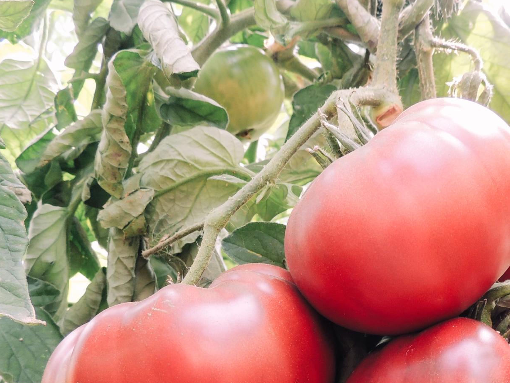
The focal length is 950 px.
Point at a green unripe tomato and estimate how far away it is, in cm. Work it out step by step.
Location: (243, 88)
Edge pixels: (220, 49), (268, 127)
Size in the image = sqrt((268 - 220)^2 + (127 - 49)^2) = 92 px
Real size: about 5.0 cm
Distance from the camera = focal length * real size / size in the image = 950 * 5.0 / 92 = 51.6 cm
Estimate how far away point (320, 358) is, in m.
0.341
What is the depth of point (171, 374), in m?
0.315
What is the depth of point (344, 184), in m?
0.321
